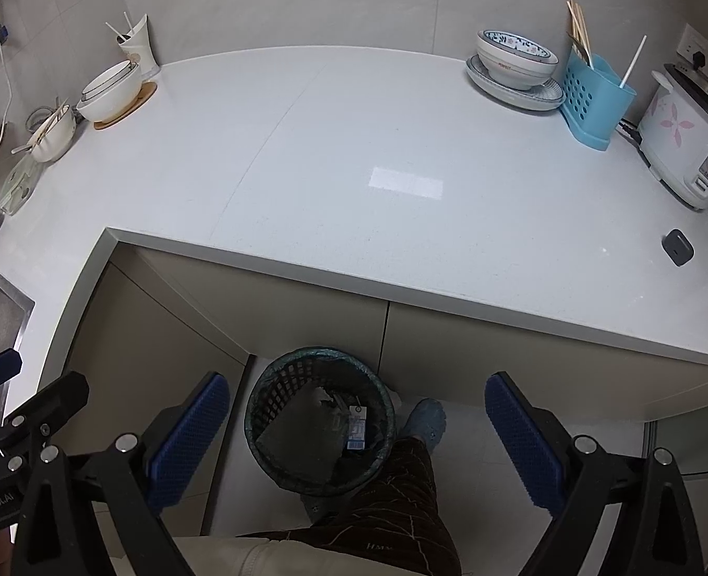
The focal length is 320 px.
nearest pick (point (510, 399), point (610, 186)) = point (510, 399)
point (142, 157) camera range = 16.8 inches
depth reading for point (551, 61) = 14.5 inches
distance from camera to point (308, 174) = 14.7 inches
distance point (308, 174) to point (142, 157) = 12.5 inches
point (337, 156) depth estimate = 15.1 inches
